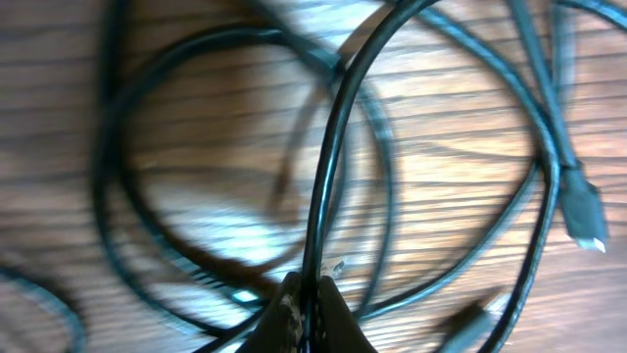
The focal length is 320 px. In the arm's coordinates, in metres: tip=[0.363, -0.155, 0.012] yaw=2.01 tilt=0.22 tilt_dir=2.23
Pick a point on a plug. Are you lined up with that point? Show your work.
Plug: at (580, 196)
Spot straight below the gripper: (299, 249)
Error right in the image ≈ 0.115 m
Error up in the image ≈ 0.011 m
Image right, in the arm's axes = (cos(yaw), sin(yaw)) = (cos(2.01), sin(2.01)) = (-0.425, 0.905)
Image up, in the arm's axes = (-sin(yaw), cos(yaw)) = (-0.905, -0.425)
Move = error right × image right + error up × image up = 0.115 × (-0.425, 0.905) + 0.011 × (-0.905, -0.425) = (-0.059, 0.099) m
Target = tip + move = (0.363, -0.155) + (-0.059, 0.099) = (0.304, -0.056) m
Length of the move = √((-0.059)² + 0.099²) = 0.115 m
Lined up (within 0.02 m)? 0.115 ≥ 0.02, so no
